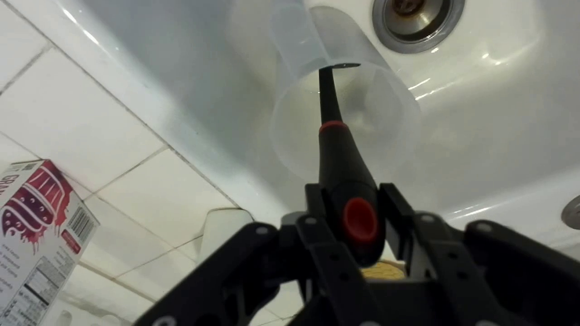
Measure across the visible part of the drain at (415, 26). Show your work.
True span: about 10.0 cm
Endpoints: (374, 26), (454, 26)
Apparent span = 454 - 374 = 80 px
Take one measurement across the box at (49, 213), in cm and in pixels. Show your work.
True span: about 13.2 cm
Endpoints: (49, 160), (49, 305)
Apparent span = 305 - 160 = 145 px
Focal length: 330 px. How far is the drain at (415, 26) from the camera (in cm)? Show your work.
Distance = focal length * true span / apparent span = 330 * 10.0 / 80 = 41.2 cm
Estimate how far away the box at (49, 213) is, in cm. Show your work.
Distance = focal length * true span / apparent span = 330 * 13.2 / 145 = 30.0 cm
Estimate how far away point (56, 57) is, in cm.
25.1
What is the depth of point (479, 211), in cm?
34.8
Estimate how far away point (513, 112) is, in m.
0.393
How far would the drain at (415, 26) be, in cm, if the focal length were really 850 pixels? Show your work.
Distance = focal length * true span / apparent span = 850 * 10.0 / 80 = 106.2 cm
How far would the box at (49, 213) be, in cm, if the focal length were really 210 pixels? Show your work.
Distance = focal length * true span / apparent span = 210 * 13.2 / 145 = 19.1 cm
